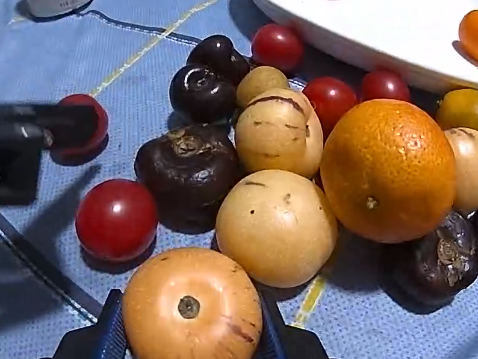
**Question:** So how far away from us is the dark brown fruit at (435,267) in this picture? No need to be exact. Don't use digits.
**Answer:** four inches

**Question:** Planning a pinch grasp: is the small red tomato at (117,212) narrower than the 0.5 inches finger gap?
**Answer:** no

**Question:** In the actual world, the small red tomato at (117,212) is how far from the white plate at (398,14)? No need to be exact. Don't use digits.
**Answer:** eleven inches

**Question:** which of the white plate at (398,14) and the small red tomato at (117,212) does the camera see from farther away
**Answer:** the white plate

